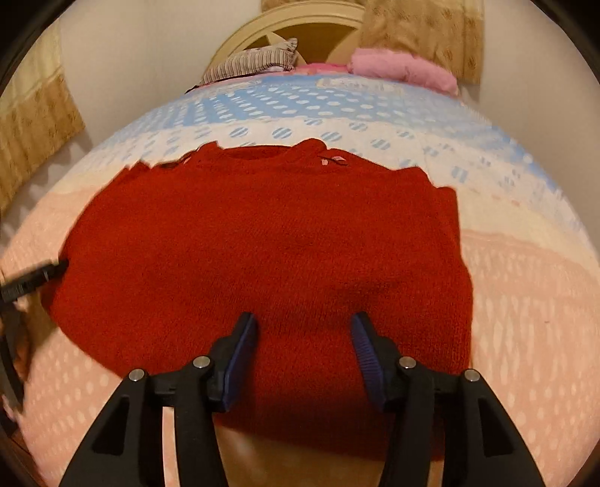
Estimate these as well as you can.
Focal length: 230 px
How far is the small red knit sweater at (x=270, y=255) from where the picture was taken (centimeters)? 13.6 centimeters.
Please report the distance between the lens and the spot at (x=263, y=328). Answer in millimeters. 111 millimeters.
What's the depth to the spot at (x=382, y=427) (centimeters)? 7.9 centimeters.
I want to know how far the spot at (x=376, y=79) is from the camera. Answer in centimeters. 73.1 centimeters.
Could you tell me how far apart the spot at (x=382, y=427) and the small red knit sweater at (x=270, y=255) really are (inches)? 4.4 inches.
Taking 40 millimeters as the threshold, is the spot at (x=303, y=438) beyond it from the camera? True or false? True.
